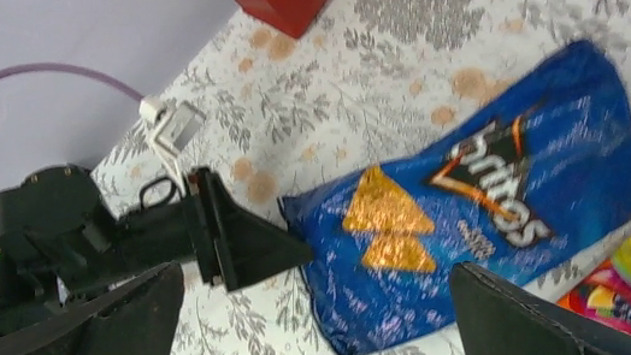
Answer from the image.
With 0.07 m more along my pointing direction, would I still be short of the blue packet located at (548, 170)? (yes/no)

yes

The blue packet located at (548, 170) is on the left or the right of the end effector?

right

